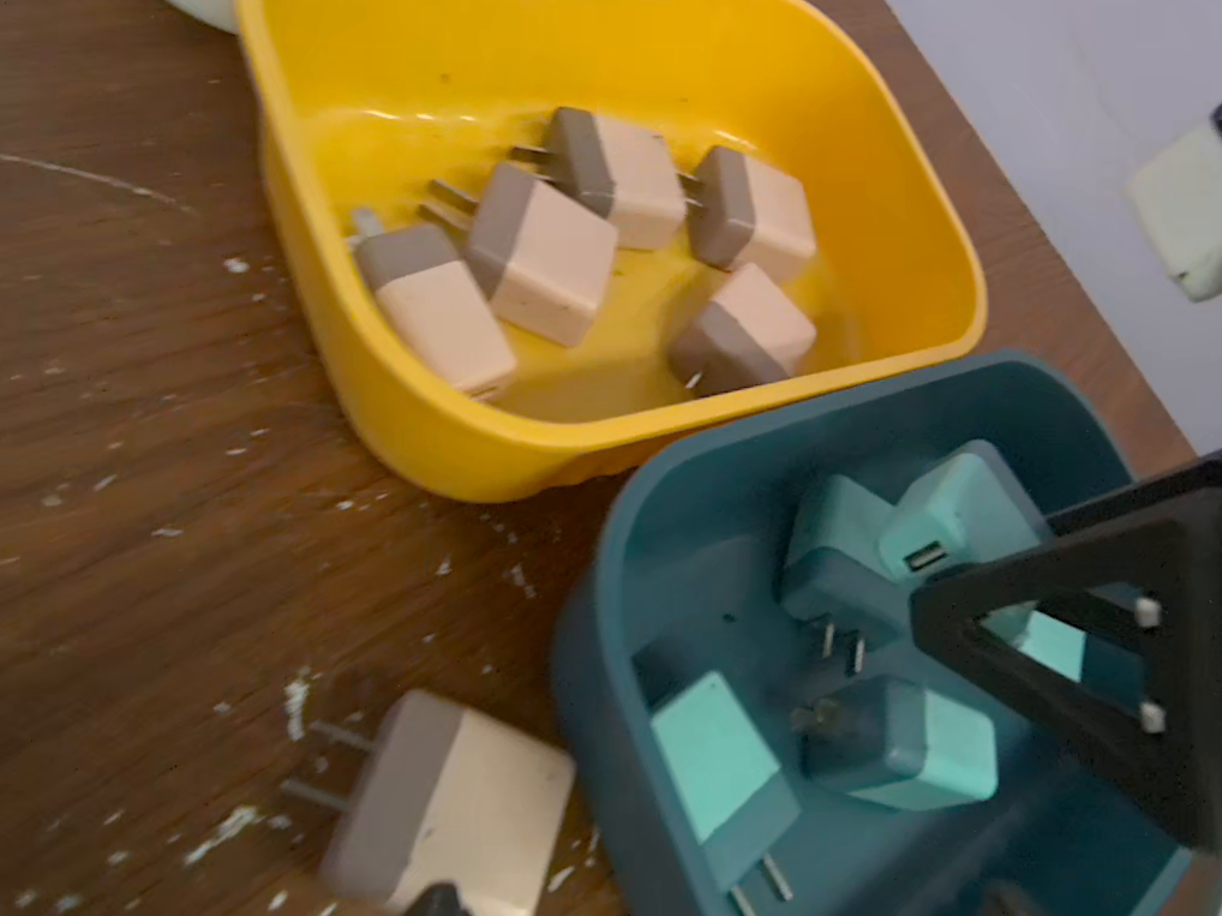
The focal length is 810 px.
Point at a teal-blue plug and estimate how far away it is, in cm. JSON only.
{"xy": [740, 802], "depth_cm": 21.4}
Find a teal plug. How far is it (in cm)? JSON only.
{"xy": [899, 747], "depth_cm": 23.0}
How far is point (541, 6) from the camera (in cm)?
27.6
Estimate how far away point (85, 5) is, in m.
0.24
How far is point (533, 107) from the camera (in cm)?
30.7
